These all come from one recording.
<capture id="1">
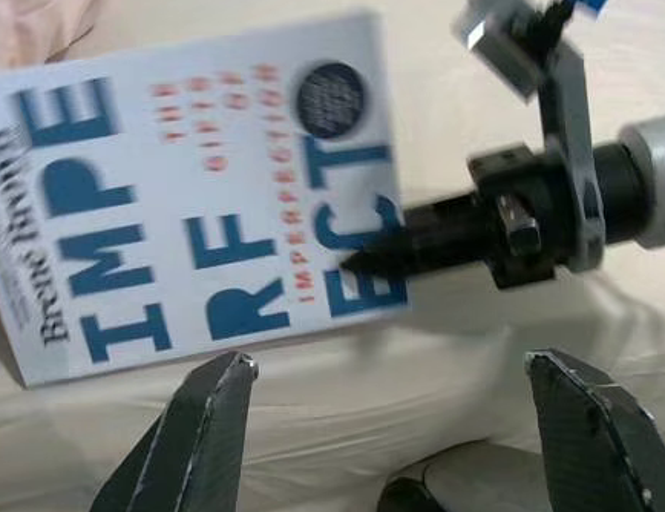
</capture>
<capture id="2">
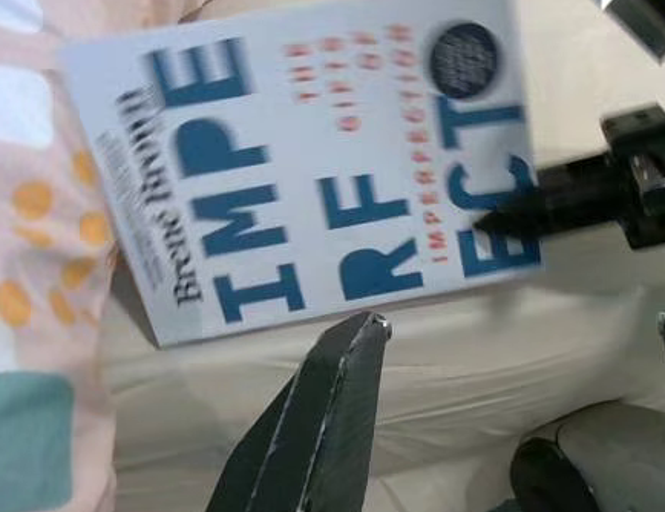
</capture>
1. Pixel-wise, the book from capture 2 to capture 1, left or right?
left
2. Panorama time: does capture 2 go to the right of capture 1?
no
